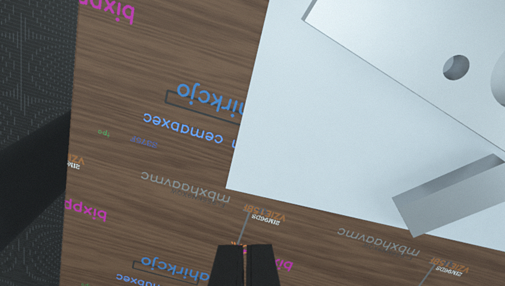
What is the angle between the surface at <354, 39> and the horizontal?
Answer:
Approximately 0°.
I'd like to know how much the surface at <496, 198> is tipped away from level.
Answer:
Approximately 0°.
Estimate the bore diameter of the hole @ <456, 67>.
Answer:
Approximately 1.4 cm.
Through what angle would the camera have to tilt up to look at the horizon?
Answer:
Approximately 65°.
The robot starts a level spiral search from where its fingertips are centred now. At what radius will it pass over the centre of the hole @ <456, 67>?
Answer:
Approximately 12.2 cm.
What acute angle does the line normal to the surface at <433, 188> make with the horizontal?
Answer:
Approximately 0°.
